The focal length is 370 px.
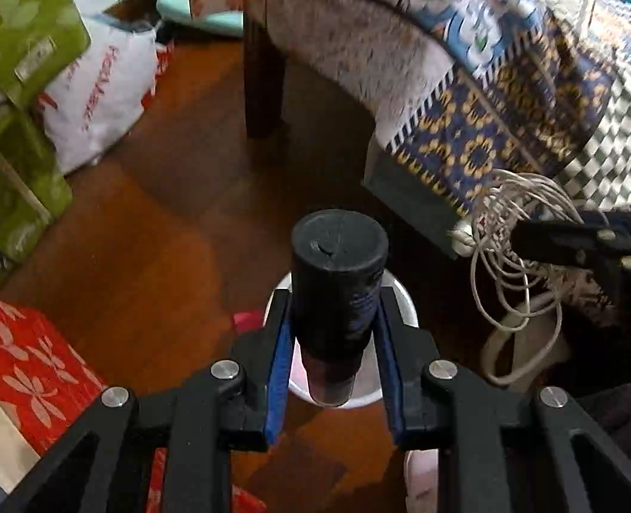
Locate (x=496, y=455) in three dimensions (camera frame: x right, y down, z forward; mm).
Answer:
(32, 38, 54)

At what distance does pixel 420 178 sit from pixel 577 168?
0.525 ft

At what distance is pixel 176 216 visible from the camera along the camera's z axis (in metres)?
0.642

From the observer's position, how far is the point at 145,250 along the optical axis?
2.018 feet

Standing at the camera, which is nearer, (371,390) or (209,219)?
(371,390)

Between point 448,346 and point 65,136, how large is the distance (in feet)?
2.716

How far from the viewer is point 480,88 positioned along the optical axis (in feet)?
0.932

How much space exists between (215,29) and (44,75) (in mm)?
556

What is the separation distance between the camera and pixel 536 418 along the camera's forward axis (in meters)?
0.063

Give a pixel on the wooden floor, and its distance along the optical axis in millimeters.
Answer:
(167, 205), 645 millimeters

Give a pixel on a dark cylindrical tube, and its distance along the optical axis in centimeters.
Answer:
[339, 277], 8.9 centimeters

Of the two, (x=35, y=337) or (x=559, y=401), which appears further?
(x=35, y=337)

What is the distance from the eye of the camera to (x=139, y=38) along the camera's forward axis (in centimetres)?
57.4

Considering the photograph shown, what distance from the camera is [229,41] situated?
0.784 m

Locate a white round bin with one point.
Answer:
[404, 301]

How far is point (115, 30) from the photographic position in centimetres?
51.7

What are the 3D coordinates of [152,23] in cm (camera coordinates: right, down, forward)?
(-43.4, -58.1, 73.9)

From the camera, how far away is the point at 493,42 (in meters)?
0.259

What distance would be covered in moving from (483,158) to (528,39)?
12.6 centimetres

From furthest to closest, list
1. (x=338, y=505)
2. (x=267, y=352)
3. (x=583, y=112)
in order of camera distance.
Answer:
(x=338, y=505), (x=583, y=112), (x=267, y=352)

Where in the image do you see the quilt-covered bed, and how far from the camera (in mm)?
[545,62], 255 mm
